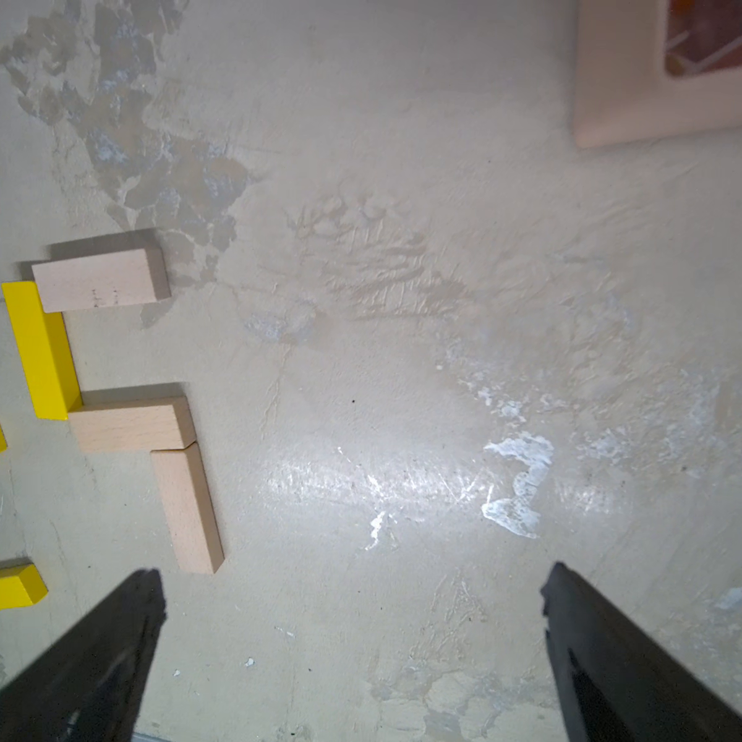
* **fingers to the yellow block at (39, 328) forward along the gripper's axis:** 192 mm
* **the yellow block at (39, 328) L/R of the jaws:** left
